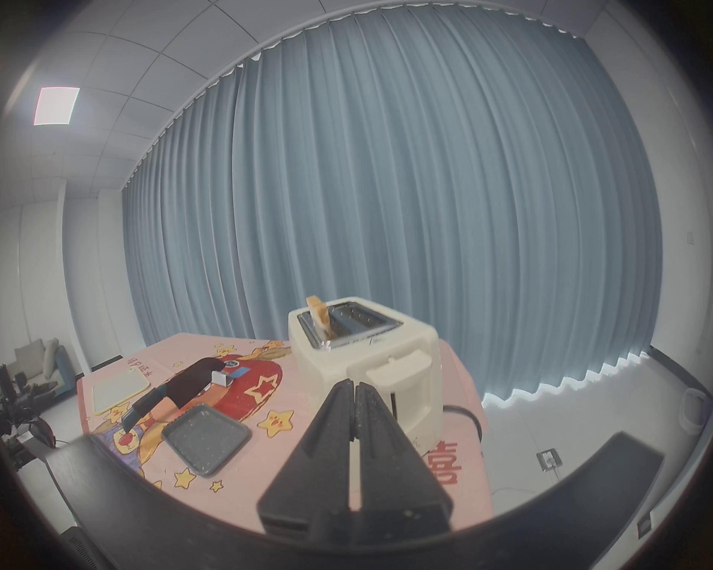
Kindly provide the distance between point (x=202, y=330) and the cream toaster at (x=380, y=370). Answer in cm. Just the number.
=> 197.2
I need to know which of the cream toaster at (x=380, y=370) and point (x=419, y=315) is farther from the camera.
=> point (x=419, y=315)
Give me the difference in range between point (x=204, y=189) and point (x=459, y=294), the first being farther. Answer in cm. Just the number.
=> 26.6
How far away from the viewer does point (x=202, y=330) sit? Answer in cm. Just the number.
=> 145.2
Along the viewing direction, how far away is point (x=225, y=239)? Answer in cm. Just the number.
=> 116.5
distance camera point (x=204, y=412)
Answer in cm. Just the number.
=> 25.8
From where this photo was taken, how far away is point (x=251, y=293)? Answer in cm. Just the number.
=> 116.2
